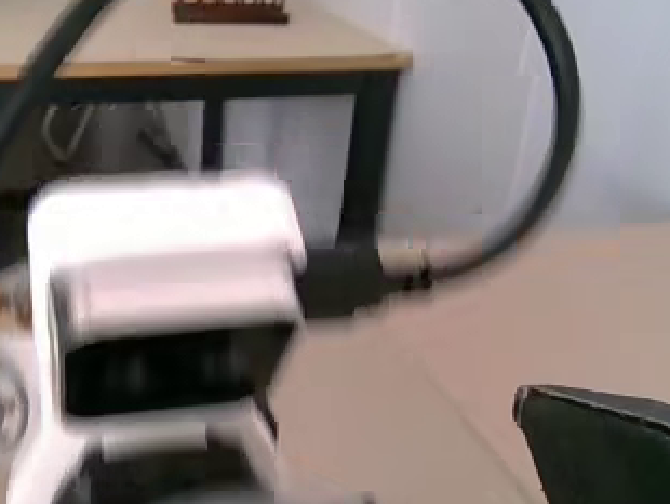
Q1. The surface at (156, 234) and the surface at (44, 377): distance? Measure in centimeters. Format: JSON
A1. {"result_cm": 4.7}

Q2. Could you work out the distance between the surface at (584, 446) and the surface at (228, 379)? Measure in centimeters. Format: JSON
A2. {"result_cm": 8.1}

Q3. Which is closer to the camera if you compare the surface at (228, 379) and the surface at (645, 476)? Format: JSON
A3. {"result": "surface at (645, 476)"}

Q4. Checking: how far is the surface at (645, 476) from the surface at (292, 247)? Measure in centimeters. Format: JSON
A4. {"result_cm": 7.6}

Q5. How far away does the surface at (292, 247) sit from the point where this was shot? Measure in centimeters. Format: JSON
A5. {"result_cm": 14.6}

